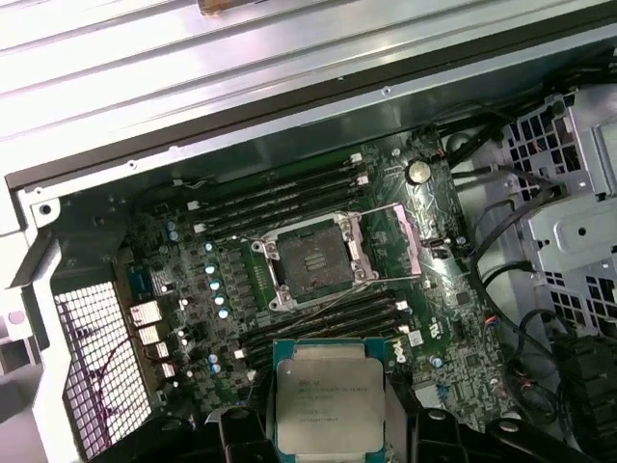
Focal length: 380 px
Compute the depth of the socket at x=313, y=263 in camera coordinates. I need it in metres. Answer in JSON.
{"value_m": 0.348}
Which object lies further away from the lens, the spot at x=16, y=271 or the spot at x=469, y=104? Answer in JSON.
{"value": "spot at x=469, y=104"}
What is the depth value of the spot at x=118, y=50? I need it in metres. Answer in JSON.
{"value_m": 0.363}
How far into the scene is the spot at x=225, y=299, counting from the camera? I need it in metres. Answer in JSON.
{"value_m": 0.347}
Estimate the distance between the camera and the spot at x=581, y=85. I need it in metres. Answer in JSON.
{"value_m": 0.275}
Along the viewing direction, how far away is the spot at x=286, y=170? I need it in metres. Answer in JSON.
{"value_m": 0.349}
